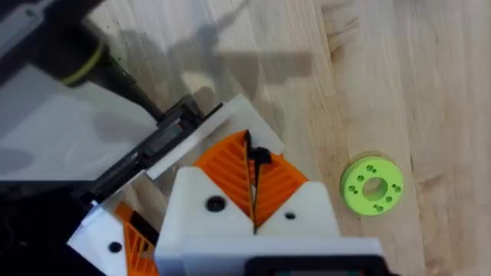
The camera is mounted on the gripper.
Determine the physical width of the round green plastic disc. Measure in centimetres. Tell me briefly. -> About 8.9 cm, judging by the image.
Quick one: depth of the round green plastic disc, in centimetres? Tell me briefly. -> About 39.5 cm from the camera.
